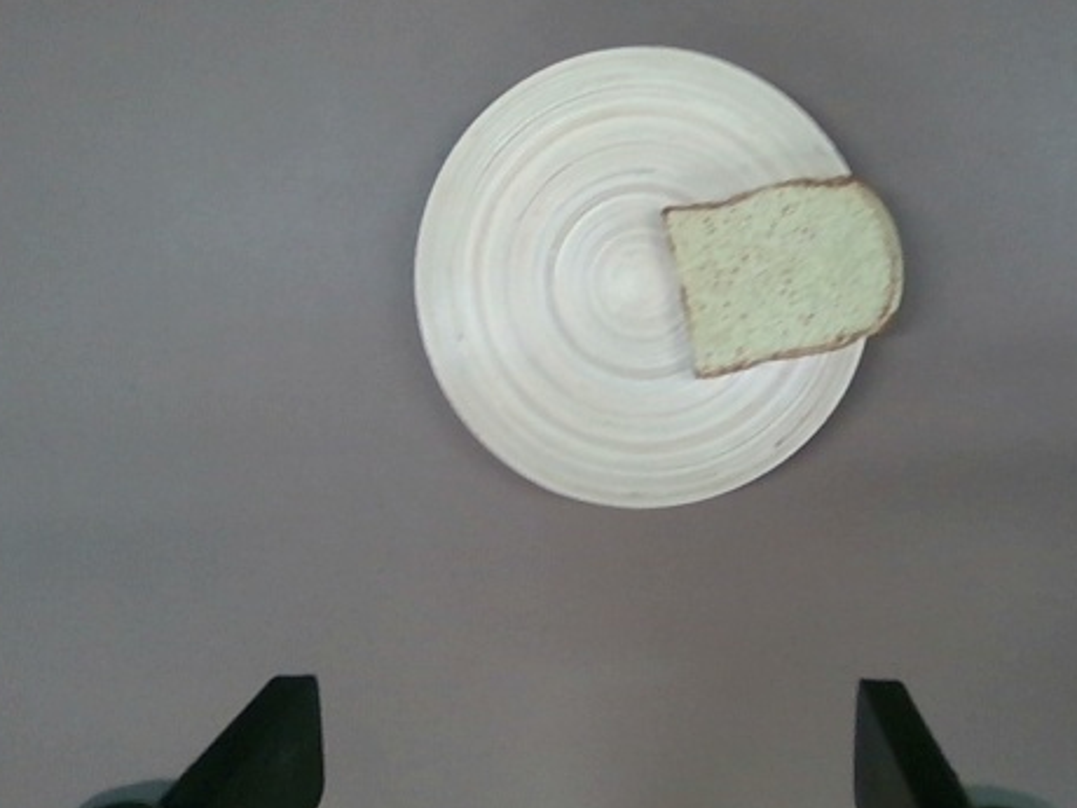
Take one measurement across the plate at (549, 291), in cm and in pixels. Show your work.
Real size ≈ 30.7 cm
Opposite edges: (616, 51), (652, 506)
Size in pixels = √((652 − 616)² + (506 − 51)²) = 456 px
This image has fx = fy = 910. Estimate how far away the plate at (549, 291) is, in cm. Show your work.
Distance from the camera = focal length × real size ÷ size in pixels = 910 × 30.7 ÷ 456 = 61.3 cm
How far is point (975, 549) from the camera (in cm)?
64.7
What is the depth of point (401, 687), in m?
0.690
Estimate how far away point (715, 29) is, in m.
0.612
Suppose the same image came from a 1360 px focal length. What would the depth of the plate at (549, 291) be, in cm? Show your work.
Distance from the camera = focal length × real size ÷ size in pixels = 1360 × 30.7 ÷ 456 = 91.6 cm
